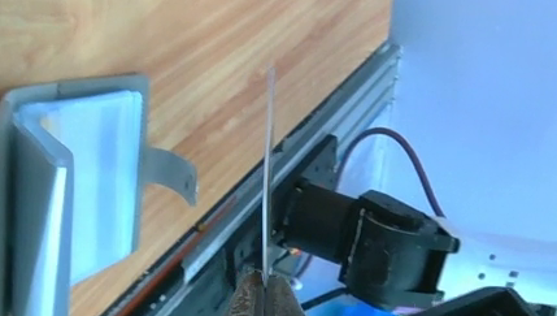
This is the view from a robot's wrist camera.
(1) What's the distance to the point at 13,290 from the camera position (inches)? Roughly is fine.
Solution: 8
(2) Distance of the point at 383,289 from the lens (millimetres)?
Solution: 448
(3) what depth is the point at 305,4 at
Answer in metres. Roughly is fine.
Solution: 0.46
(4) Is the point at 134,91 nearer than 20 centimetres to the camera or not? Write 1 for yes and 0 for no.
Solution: 0
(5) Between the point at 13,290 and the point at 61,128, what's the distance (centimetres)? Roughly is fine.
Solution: 7
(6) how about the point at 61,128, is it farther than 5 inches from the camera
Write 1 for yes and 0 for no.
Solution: 1
